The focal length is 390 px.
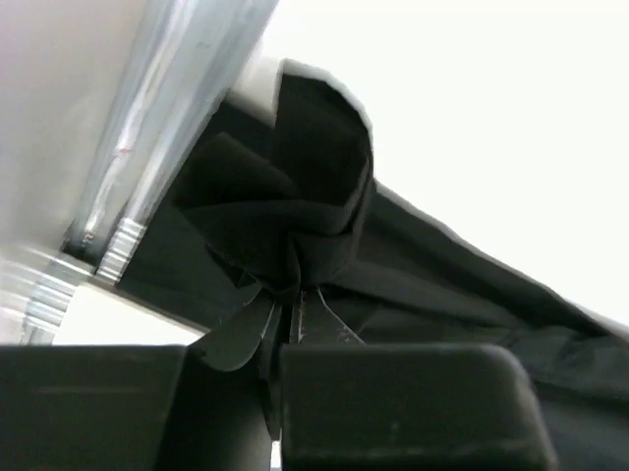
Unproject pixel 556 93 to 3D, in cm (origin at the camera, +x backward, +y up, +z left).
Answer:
(-21.2, 8.1, -13.9)

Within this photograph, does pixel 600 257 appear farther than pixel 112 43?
Yes

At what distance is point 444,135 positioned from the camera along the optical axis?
0.233m

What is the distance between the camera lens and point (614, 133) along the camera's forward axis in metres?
0.224

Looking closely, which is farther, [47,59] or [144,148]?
[144,148]

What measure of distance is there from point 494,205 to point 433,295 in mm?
87

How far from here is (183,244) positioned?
31.3 cm

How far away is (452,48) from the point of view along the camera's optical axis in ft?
0.663

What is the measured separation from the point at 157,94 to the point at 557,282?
336 millimetres

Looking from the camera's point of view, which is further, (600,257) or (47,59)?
(600,257)

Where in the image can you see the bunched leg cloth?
(295,216)

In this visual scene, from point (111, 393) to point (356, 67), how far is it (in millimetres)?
214

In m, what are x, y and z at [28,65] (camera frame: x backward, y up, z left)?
(-0.236, 0.108, 0.172)

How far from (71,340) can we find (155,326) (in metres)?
0.107

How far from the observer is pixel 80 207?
34.9 centimetres

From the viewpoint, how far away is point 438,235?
0.281 m

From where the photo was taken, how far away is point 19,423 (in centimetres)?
3.0

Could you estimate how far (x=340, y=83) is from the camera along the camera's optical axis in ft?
0.715
